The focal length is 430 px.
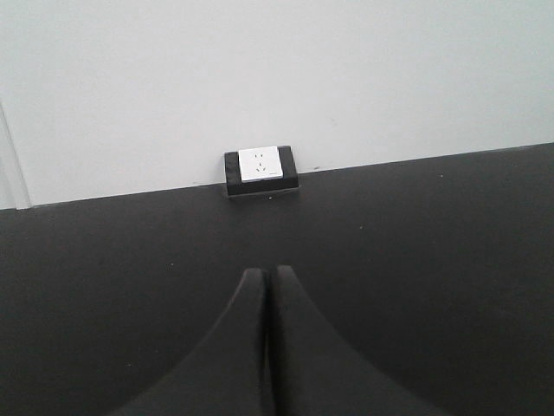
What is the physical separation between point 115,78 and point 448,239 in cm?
66.2

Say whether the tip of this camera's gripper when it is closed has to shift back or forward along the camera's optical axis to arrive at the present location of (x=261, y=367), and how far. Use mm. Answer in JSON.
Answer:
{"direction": "back", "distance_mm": 44}

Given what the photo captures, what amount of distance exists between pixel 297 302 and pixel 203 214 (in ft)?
2.27

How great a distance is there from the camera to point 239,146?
0.91 meters

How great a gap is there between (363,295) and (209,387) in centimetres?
46.1

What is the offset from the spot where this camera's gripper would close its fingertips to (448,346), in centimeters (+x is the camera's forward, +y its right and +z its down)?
(29.3, 17.2, 12.0)

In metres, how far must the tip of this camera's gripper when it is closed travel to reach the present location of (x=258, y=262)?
0.48

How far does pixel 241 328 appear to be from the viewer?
8.5 cm

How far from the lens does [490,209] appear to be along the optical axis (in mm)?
686

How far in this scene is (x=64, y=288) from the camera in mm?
578

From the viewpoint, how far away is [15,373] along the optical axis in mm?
430

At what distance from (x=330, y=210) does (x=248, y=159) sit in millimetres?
225

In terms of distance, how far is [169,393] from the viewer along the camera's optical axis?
63mm

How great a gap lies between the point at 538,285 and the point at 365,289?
19.1 cm

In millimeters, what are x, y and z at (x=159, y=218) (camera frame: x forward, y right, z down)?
(771, -195, 53)

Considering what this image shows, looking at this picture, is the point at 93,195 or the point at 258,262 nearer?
the point at 258,262

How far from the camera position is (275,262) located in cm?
59.2

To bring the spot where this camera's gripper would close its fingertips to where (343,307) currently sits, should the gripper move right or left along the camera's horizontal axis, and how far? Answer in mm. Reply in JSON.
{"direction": "right", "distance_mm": 84}

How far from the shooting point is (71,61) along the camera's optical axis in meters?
0.82

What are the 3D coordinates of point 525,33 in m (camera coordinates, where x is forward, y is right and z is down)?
(0.887, 0.526, -0.320)

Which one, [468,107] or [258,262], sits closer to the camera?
[258,262]

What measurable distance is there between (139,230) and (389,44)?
23.65 inches

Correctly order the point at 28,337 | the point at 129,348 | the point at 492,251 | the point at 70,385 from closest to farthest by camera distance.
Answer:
1. the point at 70,385
2. the point at 129,348
3. the point at 28,337
4. the point at 492,251

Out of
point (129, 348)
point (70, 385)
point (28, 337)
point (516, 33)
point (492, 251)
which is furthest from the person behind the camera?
point (516, 33)

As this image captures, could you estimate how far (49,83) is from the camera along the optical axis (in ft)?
2.72

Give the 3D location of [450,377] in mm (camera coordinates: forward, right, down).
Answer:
(378, 159, 164)

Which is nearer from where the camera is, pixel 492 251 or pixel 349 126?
pixel 492 251
